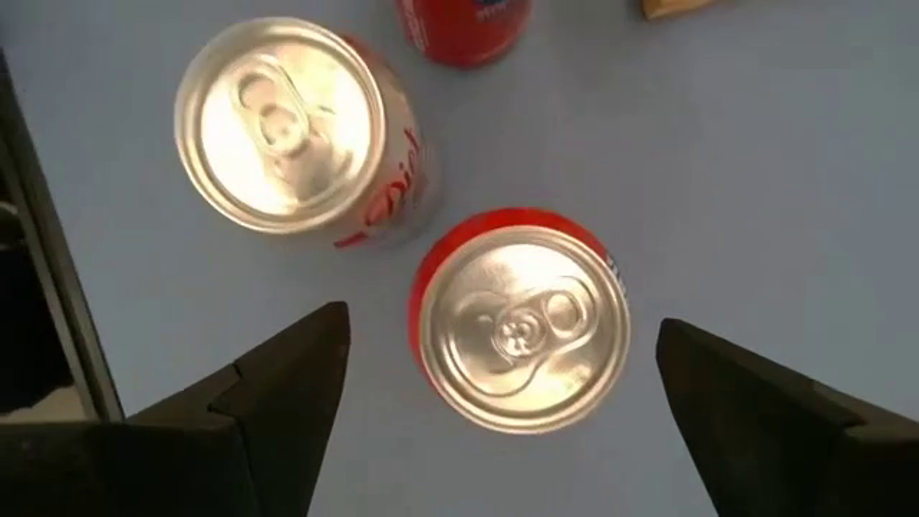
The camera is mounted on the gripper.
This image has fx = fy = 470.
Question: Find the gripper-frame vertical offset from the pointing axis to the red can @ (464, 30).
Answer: It's 3 in up.

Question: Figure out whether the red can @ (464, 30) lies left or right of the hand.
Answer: I'm going with left.

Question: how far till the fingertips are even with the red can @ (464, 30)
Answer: 4 in forward.

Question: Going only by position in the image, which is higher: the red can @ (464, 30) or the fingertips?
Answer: The red can @ (464, 30) is higher in the image.

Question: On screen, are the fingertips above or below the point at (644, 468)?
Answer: In the picture, the fingertips are above the point at (644, 468).

